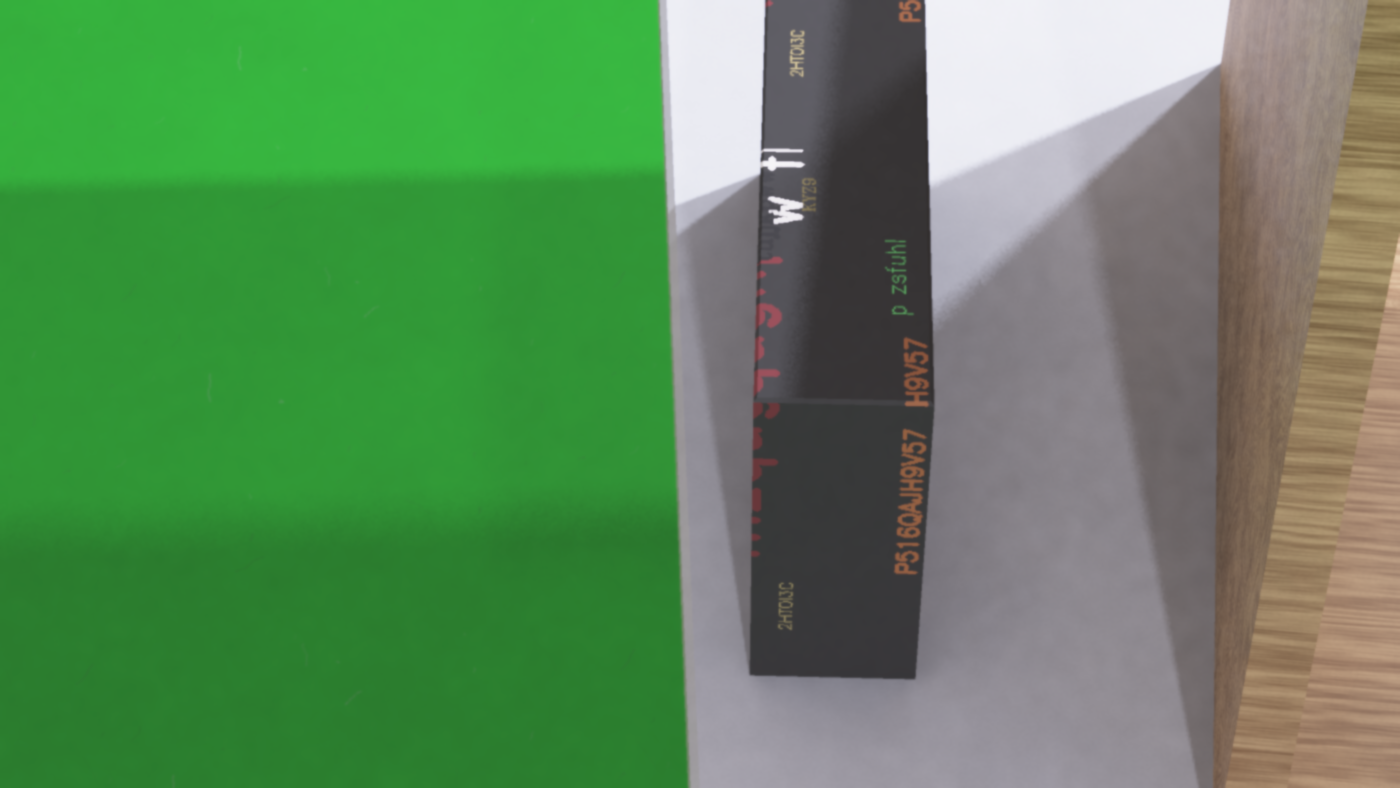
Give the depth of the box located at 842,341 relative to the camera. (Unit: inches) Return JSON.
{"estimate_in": 28.4}

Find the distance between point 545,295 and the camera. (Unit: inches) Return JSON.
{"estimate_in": 69.4}

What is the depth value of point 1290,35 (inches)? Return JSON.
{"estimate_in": 28.0}

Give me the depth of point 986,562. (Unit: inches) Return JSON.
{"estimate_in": 31.5}

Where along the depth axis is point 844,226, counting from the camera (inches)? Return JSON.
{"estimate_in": 29.4}

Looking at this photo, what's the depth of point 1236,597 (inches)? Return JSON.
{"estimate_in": 28.9}

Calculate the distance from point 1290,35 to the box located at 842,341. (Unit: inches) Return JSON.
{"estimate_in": 4.5}

